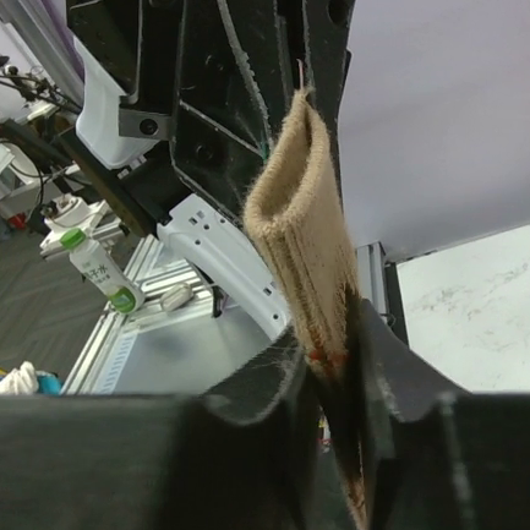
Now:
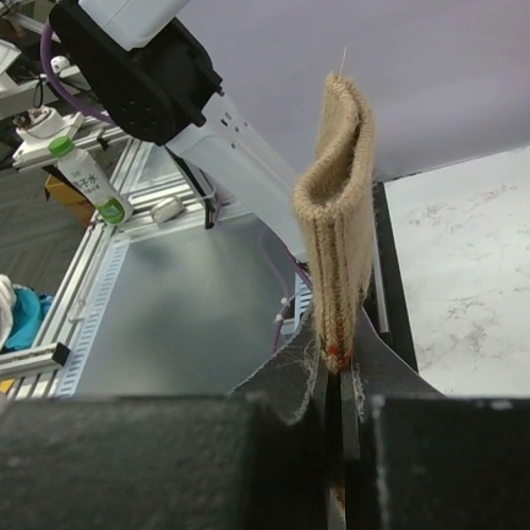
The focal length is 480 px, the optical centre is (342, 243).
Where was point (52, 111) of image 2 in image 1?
[78, 201]
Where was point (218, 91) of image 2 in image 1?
[195, 193]
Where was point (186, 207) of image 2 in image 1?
[196, 294]
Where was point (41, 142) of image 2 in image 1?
[66, 231]
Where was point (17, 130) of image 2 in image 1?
[45, 220]
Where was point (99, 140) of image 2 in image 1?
[121, 226]
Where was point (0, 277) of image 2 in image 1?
[25, 364]
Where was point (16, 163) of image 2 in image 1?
[43, 251]
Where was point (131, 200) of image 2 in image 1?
[144, 287]
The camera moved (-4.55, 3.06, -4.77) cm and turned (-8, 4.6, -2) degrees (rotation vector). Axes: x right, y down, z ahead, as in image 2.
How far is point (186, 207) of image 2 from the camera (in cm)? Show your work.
Same point in image 1: (196, 294)
Lens distortion: small
Without the rotation = (196, 294) rotated by (8, -4.6, 2) degrees = (153, 221)
Shift in x = 153 - 186 = -33 px
Pixels from centre = 153 - 342 = -189 px
Depth = (focal length * move right - pixels from centre * move ahead) / shift = (480 * (-4.55) - (-189) * (-4.77)) / (-33) = (-2184 - 901.53) / (-33) = -3085.53 / (-33) = 93.5 cm
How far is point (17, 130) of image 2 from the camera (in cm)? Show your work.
Same point in image 1: (45, 220)
Lens distortion: small
Without the rotation = (45, 220) rotated by (8, -4.6, 2) degrees = (-15, 137)
Shift in x = -15 - 17 = -32 px
Pixels from centre = -15 - 342 = -357 px
Depth = (focal length * move right - pixels from centre * move ahead) / shift = (480 * (-4.55) - (-357) * (-4.77)) / (-32) = (-2184 - 1702.89) / (-32) = -3886.89 / (-32) = 121.5 cm
